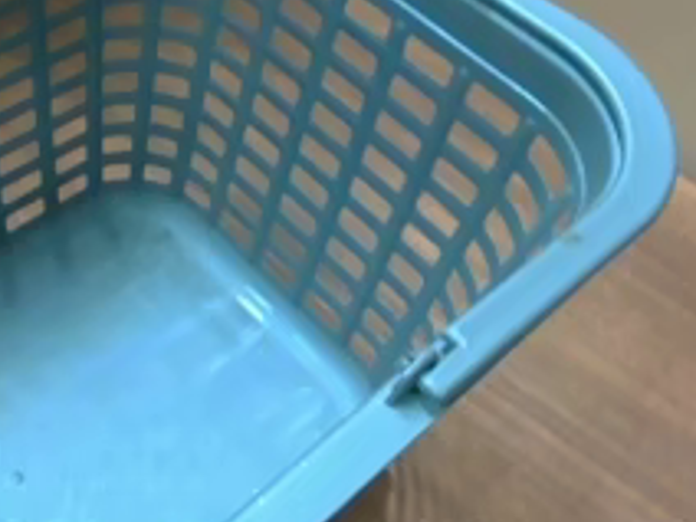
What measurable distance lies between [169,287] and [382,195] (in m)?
0.157

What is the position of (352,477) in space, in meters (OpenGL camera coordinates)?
(0.000, -0.058, -0.294)

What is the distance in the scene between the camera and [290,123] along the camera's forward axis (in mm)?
541

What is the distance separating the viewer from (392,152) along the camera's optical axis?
498 mm

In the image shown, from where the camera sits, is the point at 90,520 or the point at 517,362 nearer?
the point at 90,520

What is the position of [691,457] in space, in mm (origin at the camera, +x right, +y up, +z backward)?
(194, -111, -653)

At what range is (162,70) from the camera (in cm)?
57.1

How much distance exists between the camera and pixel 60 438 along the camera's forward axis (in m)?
0.544

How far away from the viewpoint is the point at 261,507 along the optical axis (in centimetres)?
28.3

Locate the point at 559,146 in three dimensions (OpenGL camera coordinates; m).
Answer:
(0.081, 0.046, -0.425)

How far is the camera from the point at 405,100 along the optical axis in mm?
489

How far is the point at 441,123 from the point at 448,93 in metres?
0.015

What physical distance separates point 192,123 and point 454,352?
0.318 meters

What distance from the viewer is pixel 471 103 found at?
1.493 ft

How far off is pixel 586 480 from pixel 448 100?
0.269 m

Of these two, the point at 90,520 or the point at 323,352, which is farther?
the point at 323,352

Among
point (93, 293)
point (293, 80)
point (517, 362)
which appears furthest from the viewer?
point (517, 362)

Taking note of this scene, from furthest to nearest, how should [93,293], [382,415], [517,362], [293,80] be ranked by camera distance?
[517,362], [93,293], [293,80], [382,415]

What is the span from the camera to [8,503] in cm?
51.9

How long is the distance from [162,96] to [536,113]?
23.7 cm

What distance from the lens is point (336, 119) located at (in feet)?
1.740

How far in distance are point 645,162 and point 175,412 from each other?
0.961ft
